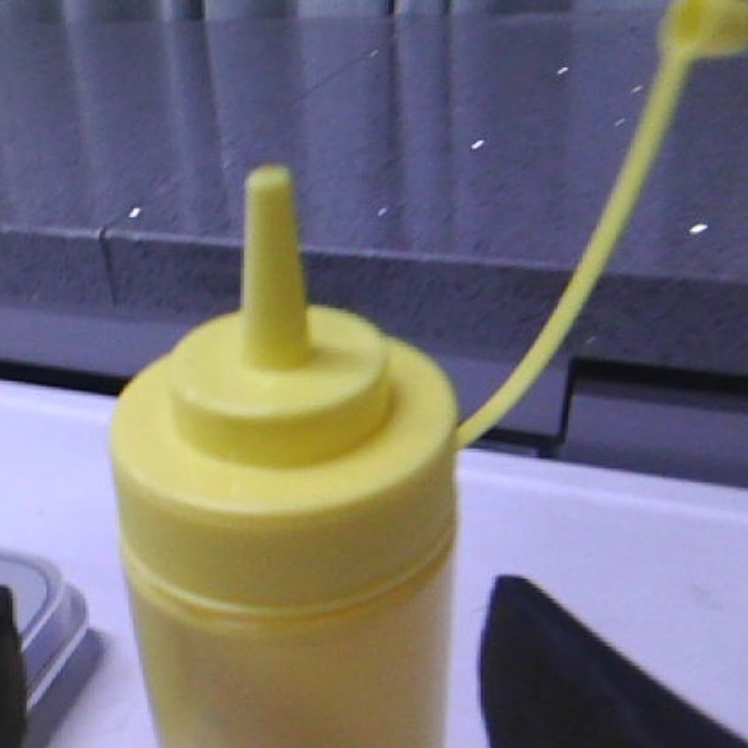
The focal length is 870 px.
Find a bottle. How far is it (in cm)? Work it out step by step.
Pixel: (284, 455)
Opposite edges: (120, 510), (453, 510)
Size in the image = 453 - 120 = 333 px
Actual size ≈ 5.9 cm
Distance from the camera = focal length * actual size / size in the image = 870 * 5.9 / 333 = 15.4 cm
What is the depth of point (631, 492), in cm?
38.1
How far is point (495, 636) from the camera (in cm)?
10.9
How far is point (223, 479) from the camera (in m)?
0.141
